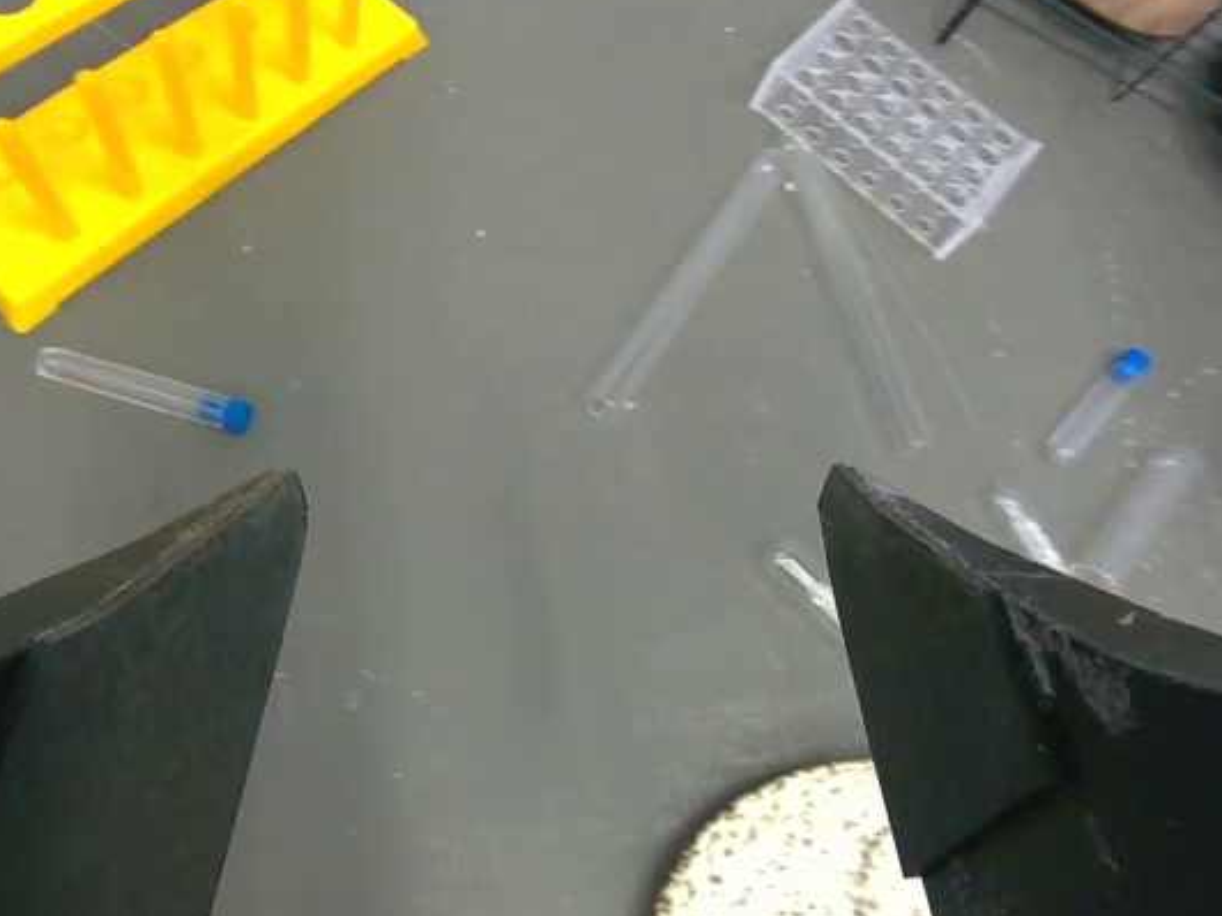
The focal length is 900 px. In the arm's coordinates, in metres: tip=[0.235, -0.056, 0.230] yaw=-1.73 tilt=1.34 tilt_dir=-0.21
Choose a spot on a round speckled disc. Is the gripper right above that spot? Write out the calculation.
Round speckled disc: pixel (799, 857)
Going straight down, the gripper lands at: (449, 675)
Error right in the image ≈ 0.135 m
Error up in the image ≈ -0.061 m
Image right, in the arm's axes = (cos(yaw), sin(yaw)) = (cos(-1.73), sin(-1.73)) = (-0.159, -0.987)
Image up, in the arm's axes = (-sin(yaw), cos(yaw)) = (0.987, -0.159)
Move = error right · image right + error up · image up = 0.135 · (-0.159, -0.987) + (-0.061) · (0.987, -0.159) = (-0.082, -0.124) m
New position = tip + move = (0.235, -0.056) + (-0.082, -0.124) = (0.153, -0.180) m
Length of the move = √((-0.082)² + (-0.124)²) = 0.149 m
Lined up (within 0.02 m)? 0.149 ≥ 0.02, so no
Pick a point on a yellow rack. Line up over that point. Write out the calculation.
Yellow rack: pixel (67, 185)
Going straight down, the gripper lands at: (449, 675)
Error right in the image ≈ -0.171 m
Error up in the image ≈ 0.184 m
Image right, in the arm's axes = (cos(yaw), sin(yaw)) = (cos(-1.73), sin(-1.73)) = (-0.159, -0.987)
Image up, in the arm's axes = (-sin(yaw), cos(yaw)) = (0.987, -0.159)
Move = error right · image right + error up · image up = -0.171 · (-0.159, -0.987) + 0.184 · (0.987, -0.159) = (0.209, 0.140) m
New position = tip + move = (0.235, -0.056) + (0.209, 0.140) = (0.444, 0.084) m
Length of the move = √(0.209² + 0.140²) = 0.252 m
Lined up before moving (within 0.02 m)? 0.252 ≥ 0.02, so no
